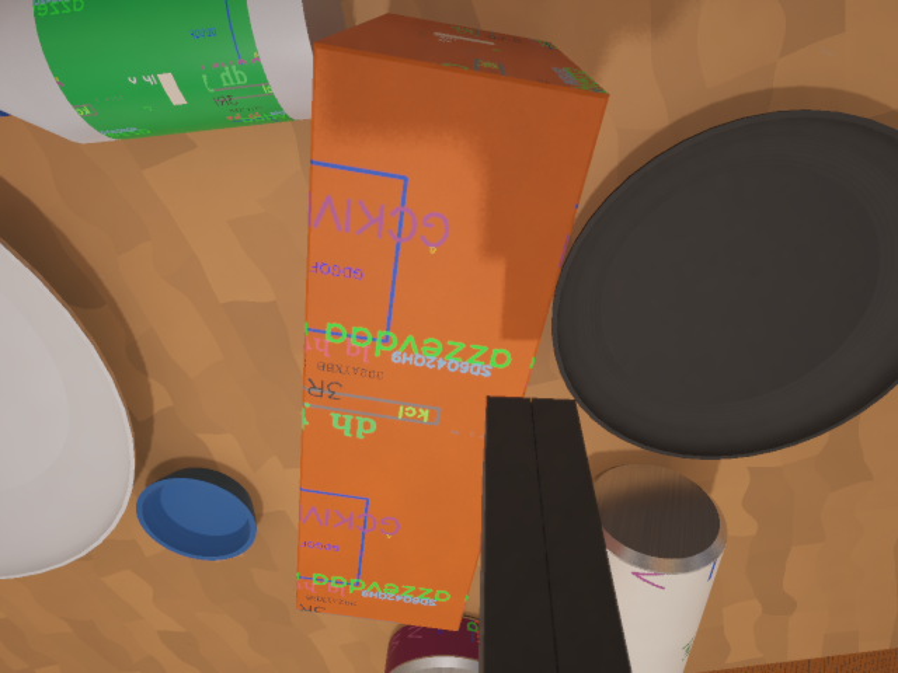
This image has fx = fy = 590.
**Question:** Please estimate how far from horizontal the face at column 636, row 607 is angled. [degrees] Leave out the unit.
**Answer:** 19

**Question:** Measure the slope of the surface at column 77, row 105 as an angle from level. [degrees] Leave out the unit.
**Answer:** 27

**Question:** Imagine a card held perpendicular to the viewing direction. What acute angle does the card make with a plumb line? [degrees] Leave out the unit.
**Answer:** 58

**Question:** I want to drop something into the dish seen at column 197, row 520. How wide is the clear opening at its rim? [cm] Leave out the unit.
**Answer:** 6

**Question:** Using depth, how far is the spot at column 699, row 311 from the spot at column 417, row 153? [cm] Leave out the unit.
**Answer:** 18

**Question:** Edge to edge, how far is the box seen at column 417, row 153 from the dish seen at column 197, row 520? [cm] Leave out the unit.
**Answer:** 8

